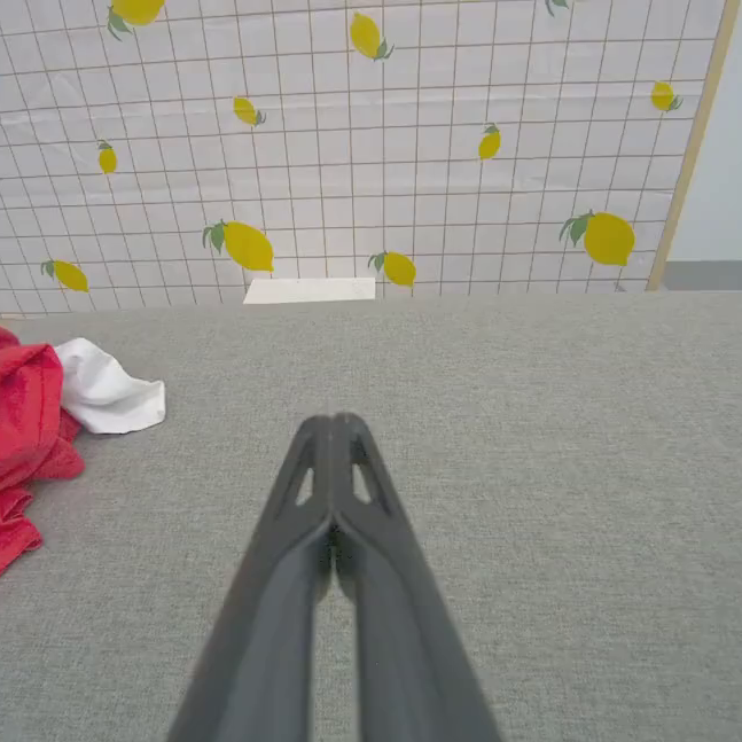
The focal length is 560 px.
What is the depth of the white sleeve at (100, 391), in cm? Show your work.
Actual span ≈ 5.9 cm
Opposite edges: (63, 371), (156, 423)
Span in pixels = √((156 − 63)² + (423 − 371)²) = 107 px
Distance = focal length × actual span / span in pixels = 560 × 5.9 / 107 = 30.9 cm
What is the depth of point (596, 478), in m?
0.270
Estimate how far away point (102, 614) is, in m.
0.237
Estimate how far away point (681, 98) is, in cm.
76.0
